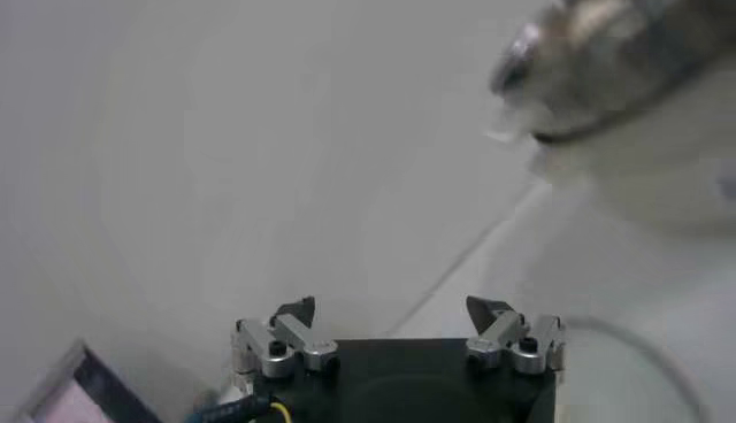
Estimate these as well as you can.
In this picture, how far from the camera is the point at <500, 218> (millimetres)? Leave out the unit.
705

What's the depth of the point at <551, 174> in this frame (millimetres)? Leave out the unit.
364

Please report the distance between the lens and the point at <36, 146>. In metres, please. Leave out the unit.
0.661

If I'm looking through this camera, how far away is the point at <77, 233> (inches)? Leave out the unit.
27.6

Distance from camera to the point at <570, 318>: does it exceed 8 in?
yes

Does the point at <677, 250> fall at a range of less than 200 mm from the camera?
no

